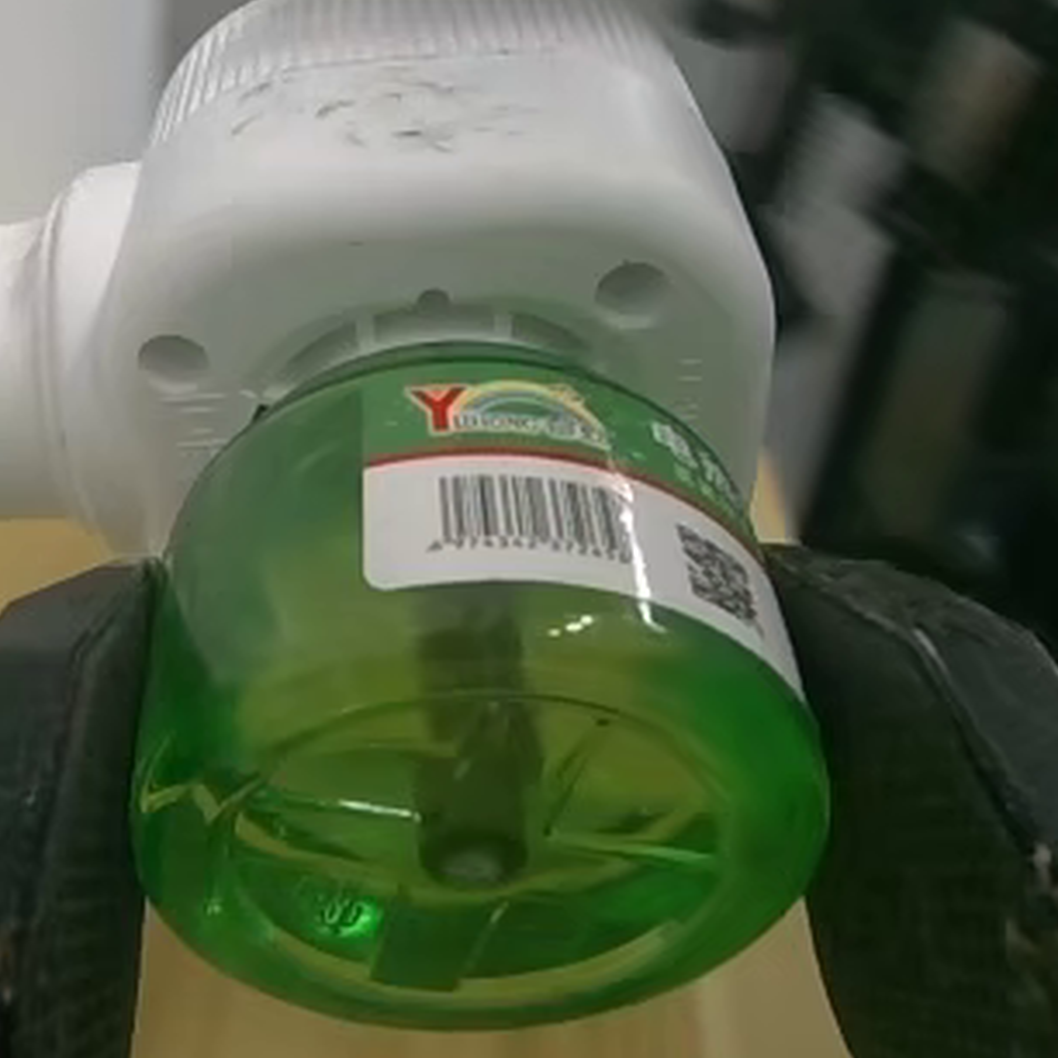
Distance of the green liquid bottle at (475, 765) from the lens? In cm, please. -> That's 7.7 cm.
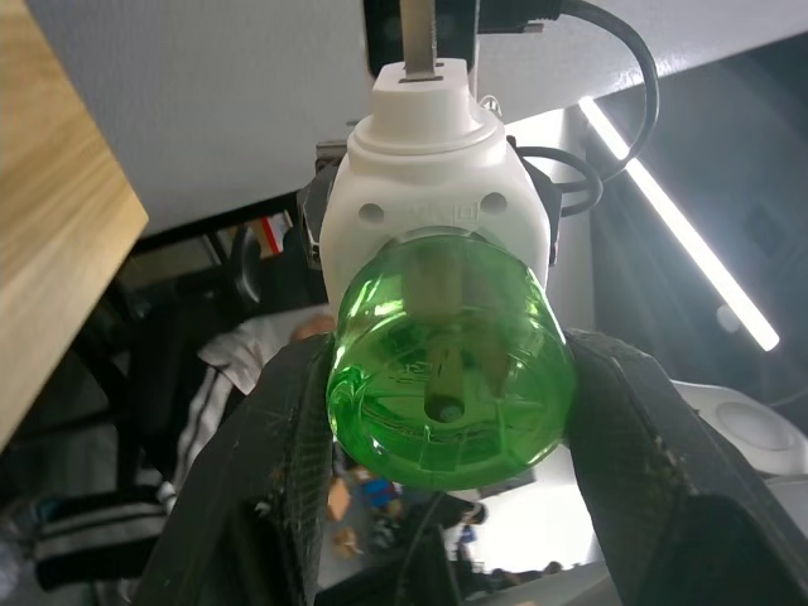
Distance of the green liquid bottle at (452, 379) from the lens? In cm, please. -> That's 8.0 cm.
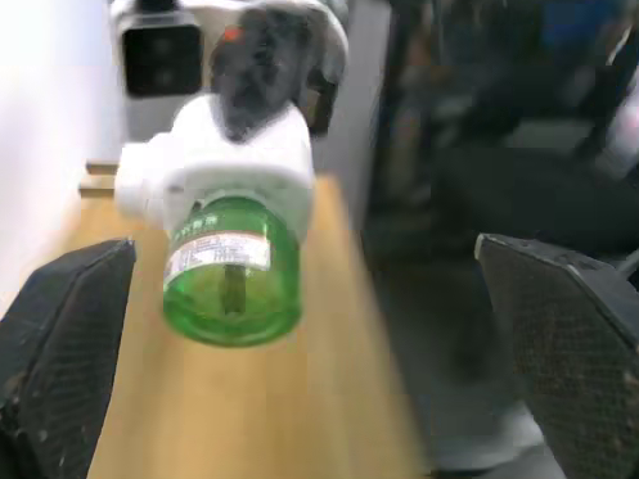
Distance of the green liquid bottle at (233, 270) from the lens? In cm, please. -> That's 14.8 cm.
